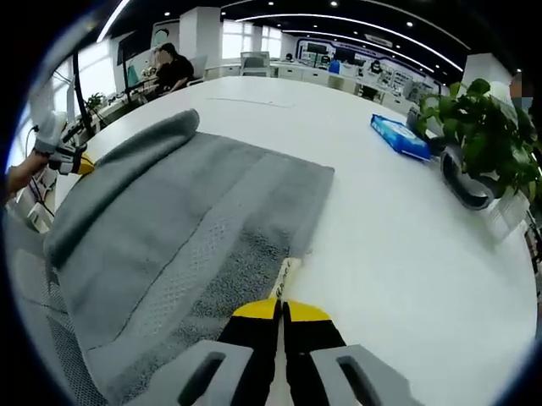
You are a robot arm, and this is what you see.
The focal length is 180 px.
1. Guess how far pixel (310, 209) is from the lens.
17.2 cm
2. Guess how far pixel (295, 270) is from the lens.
13.1 cm
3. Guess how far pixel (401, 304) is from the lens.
11.6 cm
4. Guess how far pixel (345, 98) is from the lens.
60.4 cm
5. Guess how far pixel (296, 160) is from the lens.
22.1 cm
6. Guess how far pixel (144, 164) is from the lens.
19.7 cm
